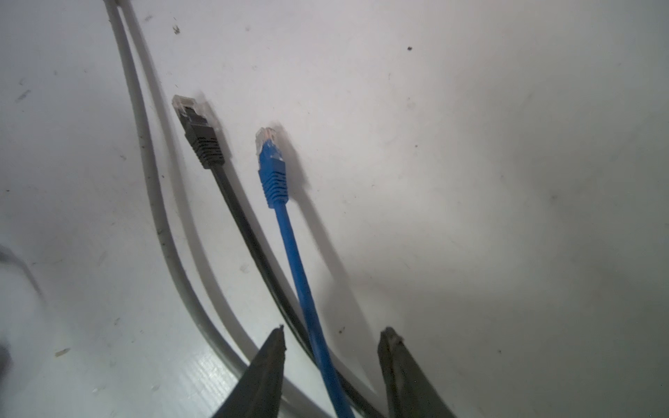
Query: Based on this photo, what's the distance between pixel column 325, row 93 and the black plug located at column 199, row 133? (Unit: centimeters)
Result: Roughly 7.7 cm in a straight line.
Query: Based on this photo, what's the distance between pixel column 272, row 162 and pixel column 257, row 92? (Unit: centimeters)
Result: Roughly 5.5 cm in a straight line.
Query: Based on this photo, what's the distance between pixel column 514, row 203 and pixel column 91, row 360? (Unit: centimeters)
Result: Roughly 24.0 cm in a straight line.
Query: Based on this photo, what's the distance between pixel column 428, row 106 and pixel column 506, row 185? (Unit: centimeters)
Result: Roughly 6.0 cm in a straight line.
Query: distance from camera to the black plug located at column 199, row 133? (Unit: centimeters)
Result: Roughly 13.1 cm.
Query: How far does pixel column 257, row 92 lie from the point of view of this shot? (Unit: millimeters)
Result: 147 mm, roughly.
